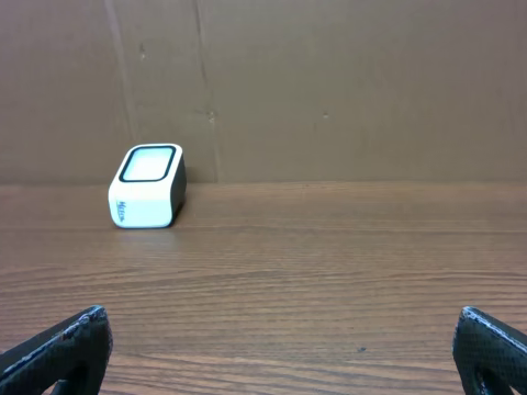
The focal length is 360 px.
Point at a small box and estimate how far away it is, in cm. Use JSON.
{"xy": [147, 187], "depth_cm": 49.8}
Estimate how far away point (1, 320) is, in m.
0.357
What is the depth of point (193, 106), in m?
0.610
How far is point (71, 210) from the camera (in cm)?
58.1
